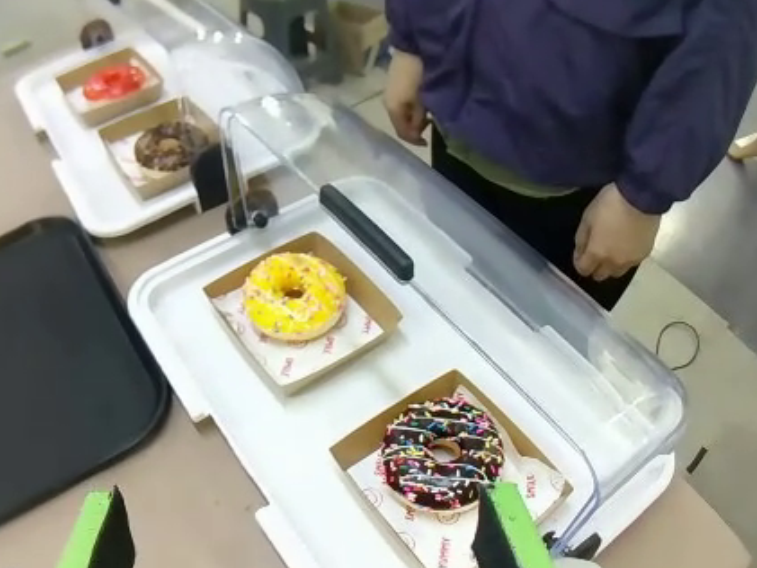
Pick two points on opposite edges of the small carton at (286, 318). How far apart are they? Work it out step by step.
True size ≈ 13.0 cm
Opposite edges: (242, 346), (361, 272)
Size in the image = √((361 − 242)² + (346 − 272)²) = 140 px
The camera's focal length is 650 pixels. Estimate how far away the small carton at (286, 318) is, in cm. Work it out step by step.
Depth = focal length × true size / size in the image = 650 × 13.0 / 140 = 60.4 cm
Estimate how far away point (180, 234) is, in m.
0.693
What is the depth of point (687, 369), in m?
1.552
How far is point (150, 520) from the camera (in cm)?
47.6
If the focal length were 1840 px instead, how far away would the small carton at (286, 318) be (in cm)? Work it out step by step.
Depth = focal length × true size / size in the image = 1840 × 13.0 / 140 = 170.9 cm
